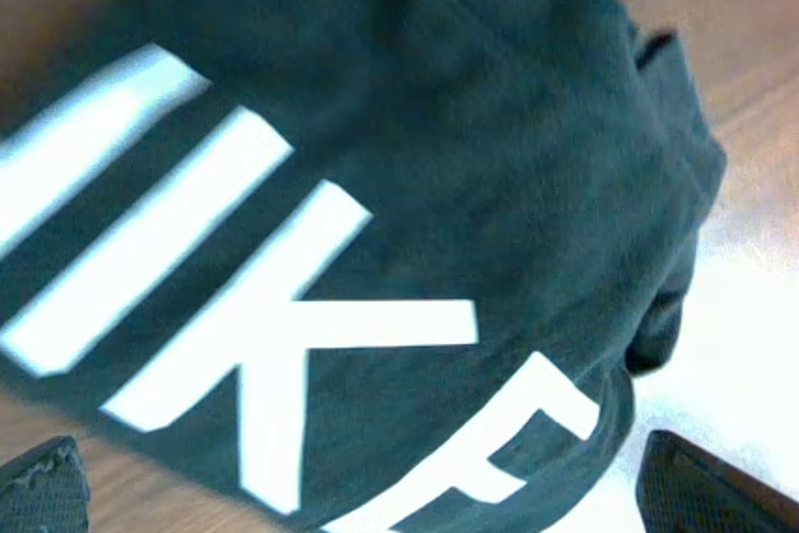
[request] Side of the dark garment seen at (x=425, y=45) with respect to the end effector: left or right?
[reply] right
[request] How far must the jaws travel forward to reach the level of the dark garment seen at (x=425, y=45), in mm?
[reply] 108
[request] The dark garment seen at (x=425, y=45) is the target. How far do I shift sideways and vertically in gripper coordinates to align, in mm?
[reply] right by 17; up by 49
